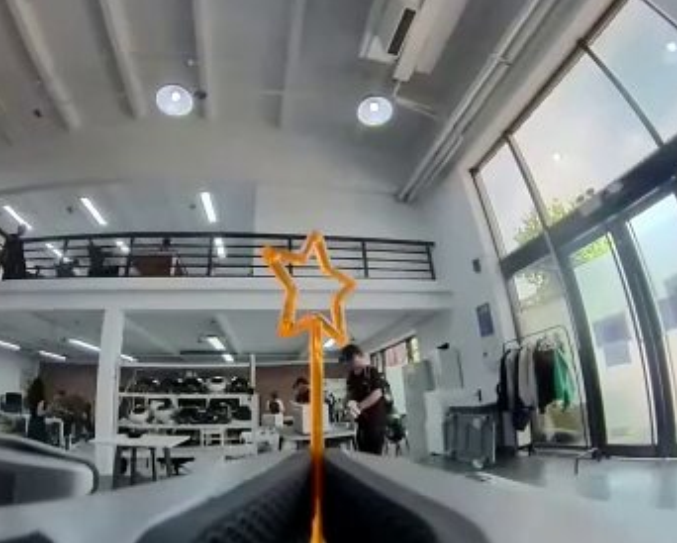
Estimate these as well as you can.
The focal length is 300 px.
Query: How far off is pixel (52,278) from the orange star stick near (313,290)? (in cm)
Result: 436 centimeters
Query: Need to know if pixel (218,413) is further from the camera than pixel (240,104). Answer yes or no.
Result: no
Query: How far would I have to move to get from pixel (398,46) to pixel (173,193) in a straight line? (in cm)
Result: 571 centimeters
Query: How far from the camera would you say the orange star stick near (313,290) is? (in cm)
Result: 454 centimeters
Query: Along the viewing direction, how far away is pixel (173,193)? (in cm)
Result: 643 centimeters
